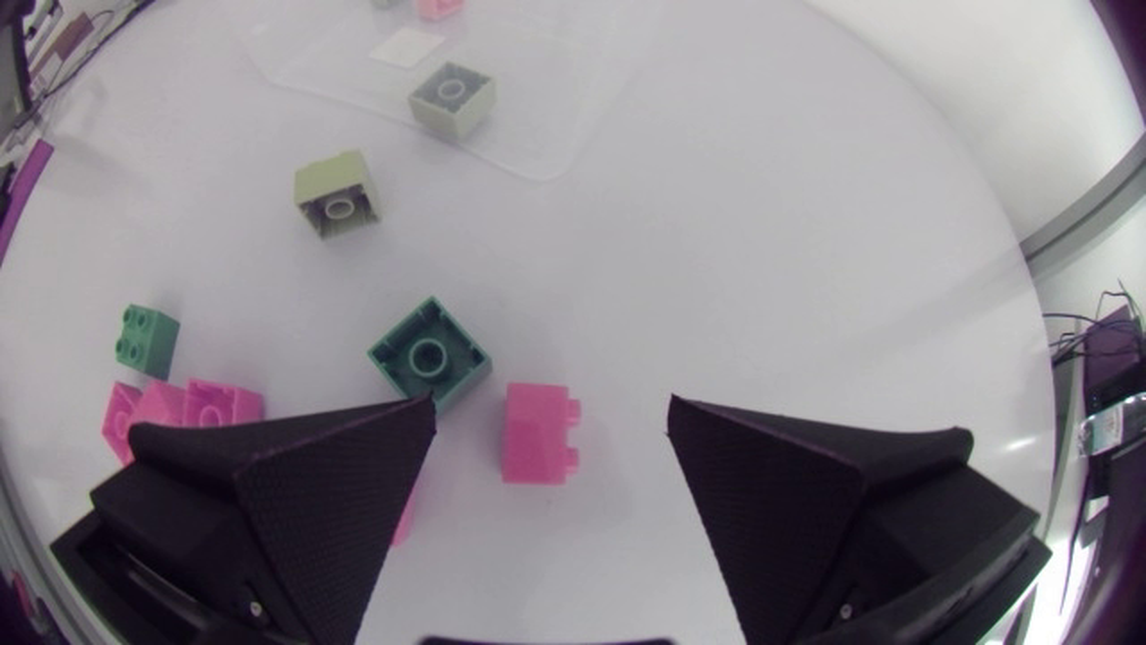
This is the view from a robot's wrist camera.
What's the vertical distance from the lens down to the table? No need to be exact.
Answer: 6 inches.
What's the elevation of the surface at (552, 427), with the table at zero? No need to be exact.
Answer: 1 inch.
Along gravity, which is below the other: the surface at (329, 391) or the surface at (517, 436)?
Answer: The surface at (329, 391).
